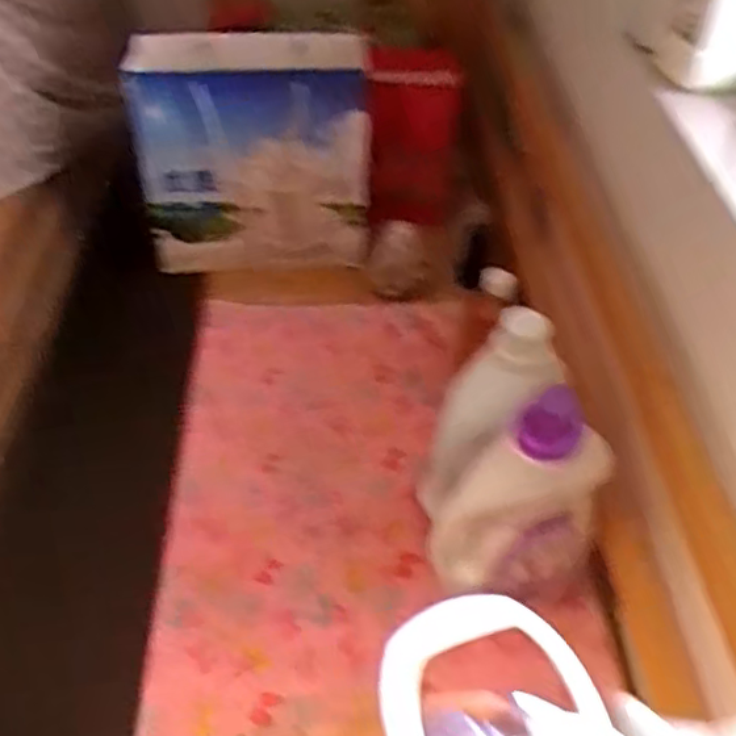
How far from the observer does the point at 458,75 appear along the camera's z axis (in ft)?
4.548

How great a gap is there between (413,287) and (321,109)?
0.306 m

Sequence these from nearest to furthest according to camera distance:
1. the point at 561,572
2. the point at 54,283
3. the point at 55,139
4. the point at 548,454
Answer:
the point at 548,454
the point at 561,572
the point at 55,139
the point at 54,283

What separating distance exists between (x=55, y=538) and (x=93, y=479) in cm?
9.2

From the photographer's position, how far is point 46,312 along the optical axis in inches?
50.65

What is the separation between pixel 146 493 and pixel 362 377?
0.338m

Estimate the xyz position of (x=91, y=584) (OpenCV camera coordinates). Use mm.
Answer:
(-344, 269, 966)

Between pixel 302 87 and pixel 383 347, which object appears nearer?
pixel 302 87

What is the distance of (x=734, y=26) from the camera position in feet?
2.475

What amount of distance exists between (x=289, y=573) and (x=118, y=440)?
1.116ft

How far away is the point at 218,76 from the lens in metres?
1.043

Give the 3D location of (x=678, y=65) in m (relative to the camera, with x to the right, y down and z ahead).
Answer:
(0.346, -0.337, 0.865)

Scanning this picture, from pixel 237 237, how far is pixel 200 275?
0.341ft

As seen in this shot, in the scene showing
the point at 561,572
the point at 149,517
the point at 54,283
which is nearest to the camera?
the point at 561,572

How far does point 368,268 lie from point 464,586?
0.589 m

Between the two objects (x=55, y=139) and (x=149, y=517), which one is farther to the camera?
(x=55, y=139)

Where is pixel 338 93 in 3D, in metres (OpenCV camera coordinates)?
(-0.041, -0.378, 1.070)

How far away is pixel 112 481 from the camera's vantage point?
1.048 metres

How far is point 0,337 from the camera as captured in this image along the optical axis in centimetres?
107.4

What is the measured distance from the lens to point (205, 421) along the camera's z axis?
1056 millimetres

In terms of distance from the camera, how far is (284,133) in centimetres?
109.3

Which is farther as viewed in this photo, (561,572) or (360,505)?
(360,505)

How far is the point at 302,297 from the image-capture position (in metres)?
1.246
